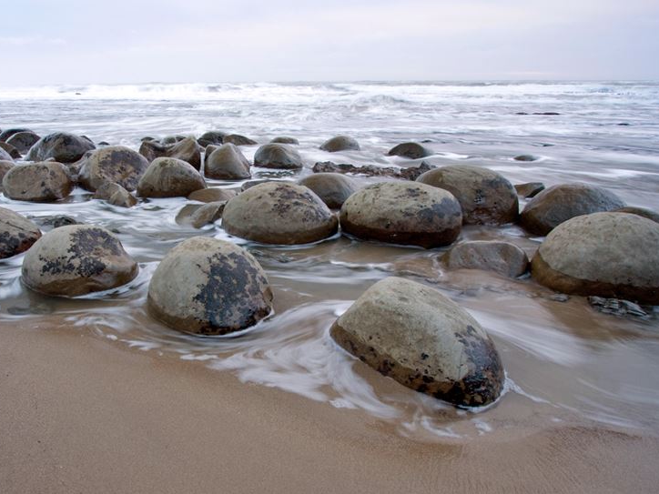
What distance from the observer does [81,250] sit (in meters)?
2.48

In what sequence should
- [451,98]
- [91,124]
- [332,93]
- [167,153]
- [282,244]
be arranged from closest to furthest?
1. [282,244]
2. [167,153]
3. [91,124]
4. [451,98]
5. [332,93]

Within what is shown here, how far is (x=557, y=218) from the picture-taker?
3.76 metres

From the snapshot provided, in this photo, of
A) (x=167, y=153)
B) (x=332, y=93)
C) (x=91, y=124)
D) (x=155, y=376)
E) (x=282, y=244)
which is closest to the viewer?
(x=155, y=376)

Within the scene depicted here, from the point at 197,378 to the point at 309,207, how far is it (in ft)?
6.25

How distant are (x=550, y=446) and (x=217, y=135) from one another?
27.1 feet

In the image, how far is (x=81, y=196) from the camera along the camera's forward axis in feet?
15.6

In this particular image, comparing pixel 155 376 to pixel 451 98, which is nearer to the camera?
pixel 155 376

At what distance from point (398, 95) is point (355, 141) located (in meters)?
20.5

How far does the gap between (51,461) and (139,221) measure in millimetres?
2913

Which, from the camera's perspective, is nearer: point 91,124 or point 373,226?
point 373,226

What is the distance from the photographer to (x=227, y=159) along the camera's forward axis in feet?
18.7

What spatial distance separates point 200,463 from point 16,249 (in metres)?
2.31

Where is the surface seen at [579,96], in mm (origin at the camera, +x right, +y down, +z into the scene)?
(13124, -7904, 26107)

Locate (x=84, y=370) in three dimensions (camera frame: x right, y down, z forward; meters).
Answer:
(-0.94, 0.48, 1.83)

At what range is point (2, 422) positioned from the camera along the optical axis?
1.50 m

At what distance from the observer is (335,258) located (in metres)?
3.27

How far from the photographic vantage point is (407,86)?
3692cm

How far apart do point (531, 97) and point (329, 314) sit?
90.2 feet

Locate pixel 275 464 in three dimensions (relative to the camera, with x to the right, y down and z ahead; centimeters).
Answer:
(-16, 64, 142)

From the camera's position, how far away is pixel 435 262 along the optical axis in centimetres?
320

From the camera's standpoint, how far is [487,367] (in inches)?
70.4

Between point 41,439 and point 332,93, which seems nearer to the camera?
point 41,439
